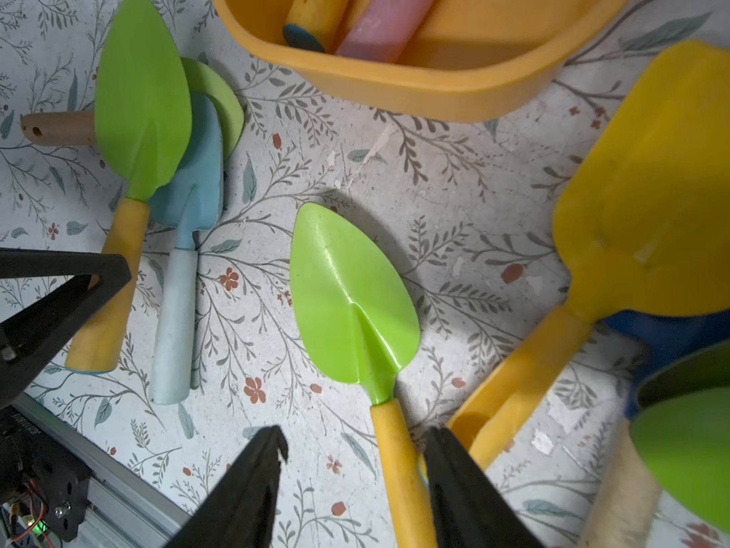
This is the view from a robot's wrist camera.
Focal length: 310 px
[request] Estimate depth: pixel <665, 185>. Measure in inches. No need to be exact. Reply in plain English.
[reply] Along the camera's viewing axis, pixel <665, 185> is 5 inches out.
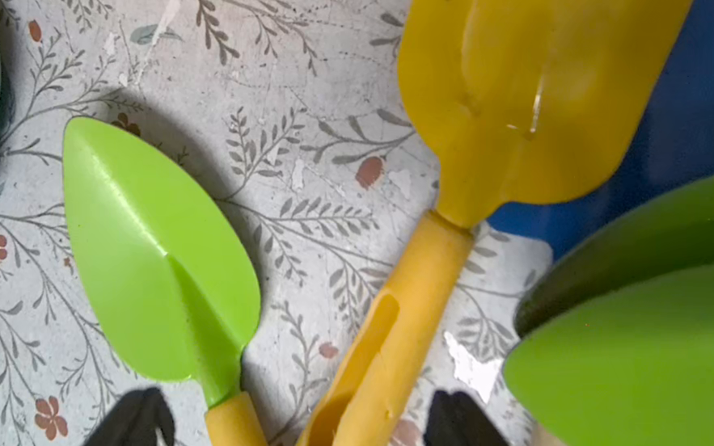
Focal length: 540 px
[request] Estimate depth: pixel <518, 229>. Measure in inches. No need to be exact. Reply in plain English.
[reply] Along the camera's viewing axis, pixel <518, 229> is 7 inches out.
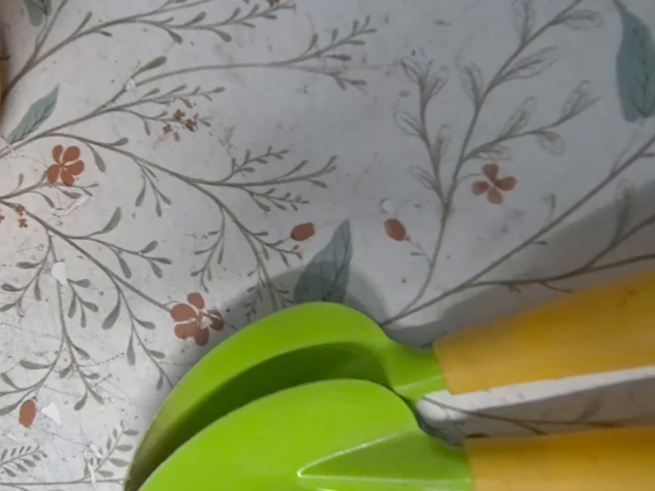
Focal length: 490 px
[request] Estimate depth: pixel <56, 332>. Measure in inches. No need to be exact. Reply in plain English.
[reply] Along the camera's viewing axis, pixel <56, 332> is 7 inches out.
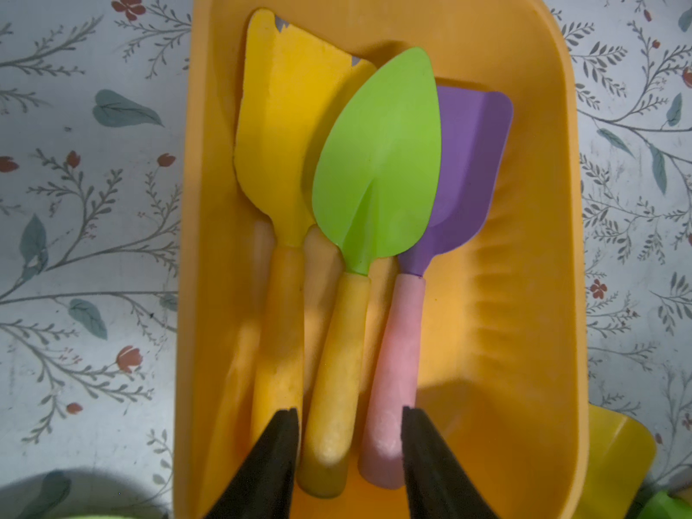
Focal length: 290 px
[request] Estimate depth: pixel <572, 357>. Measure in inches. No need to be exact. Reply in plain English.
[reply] Along the camera's viewing axis, pixel <572, 357> is 5 inches out.
